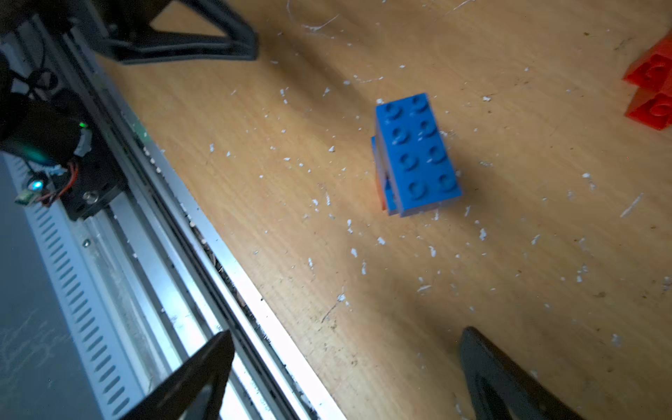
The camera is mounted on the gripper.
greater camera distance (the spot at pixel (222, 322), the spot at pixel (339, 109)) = The spot at pixel (339, 109).
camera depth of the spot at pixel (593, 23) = 27 centimeters.
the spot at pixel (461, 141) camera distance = 25 centimeters.
